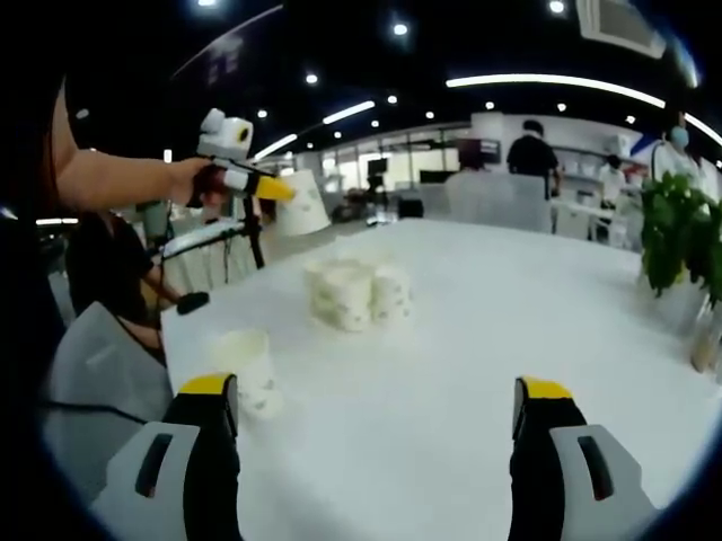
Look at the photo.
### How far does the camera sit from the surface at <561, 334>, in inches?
10.8 inches.

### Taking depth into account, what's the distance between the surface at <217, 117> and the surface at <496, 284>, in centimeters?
58.1 centimeters.

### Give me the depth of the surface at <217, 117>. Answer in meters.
0.225 meters.

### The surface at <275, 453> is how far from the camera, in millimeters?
166 millimeters.

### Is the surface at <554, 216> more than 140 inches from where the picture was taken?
No.

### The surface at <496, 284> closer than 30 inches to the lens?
Yes.

